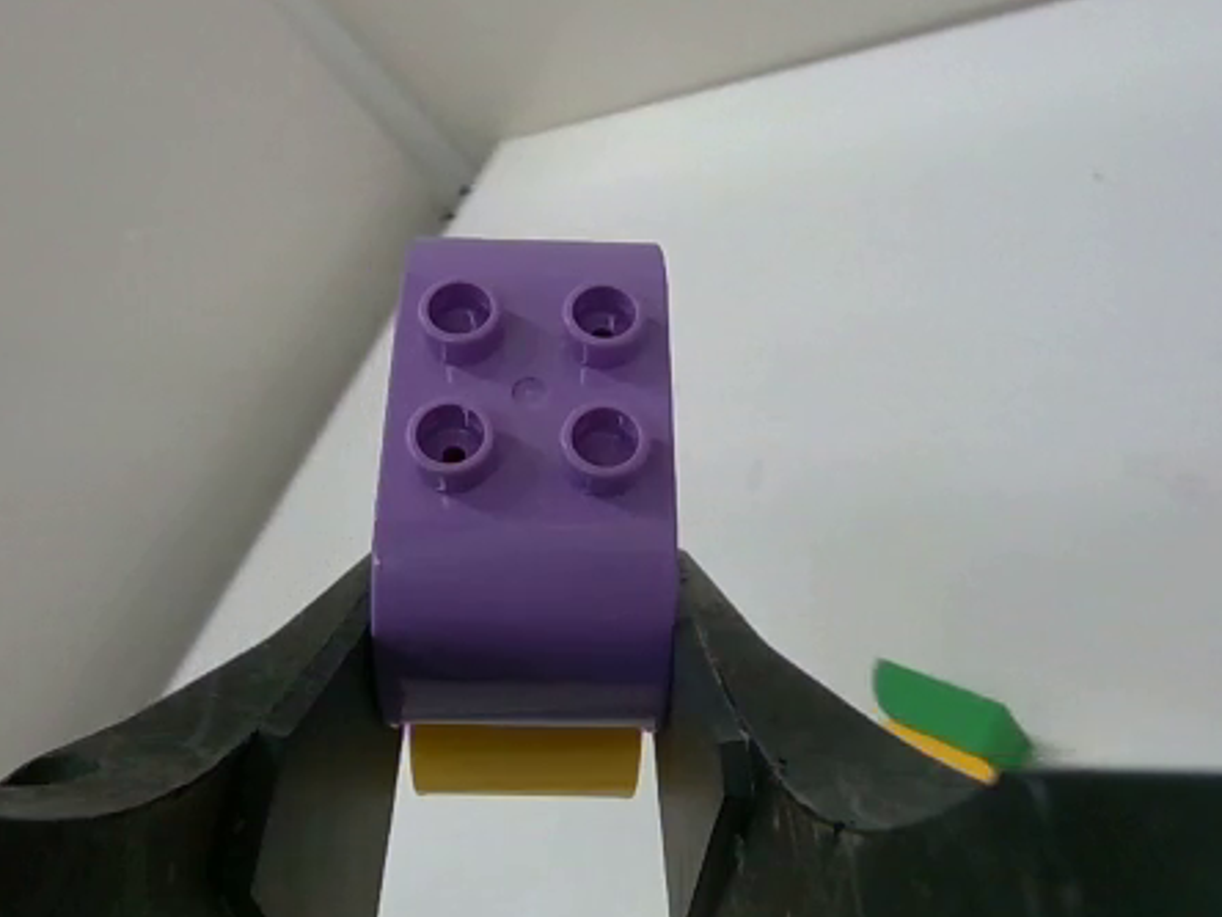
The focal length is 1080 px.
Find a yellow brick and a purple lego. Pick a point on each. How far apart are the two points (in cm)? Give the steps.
Yellow brick: pixel (458, 758), depth ≈ 13.0 cm
Purple lego: pixel (527, 491), depth ≈ 11.5 cm
Gap in the image plane ≈ 3.4 cm
Depth gap = 13.0 - 11.5 = 1.5 cm
Straight-line distance = √(gap in the image plane² + depth gap²) = √(3.4² + 1.5²) = 3.7 cm
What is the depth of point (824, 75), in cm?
67.9
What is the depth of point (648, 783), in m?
0.432
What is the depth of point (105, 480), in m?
0.719
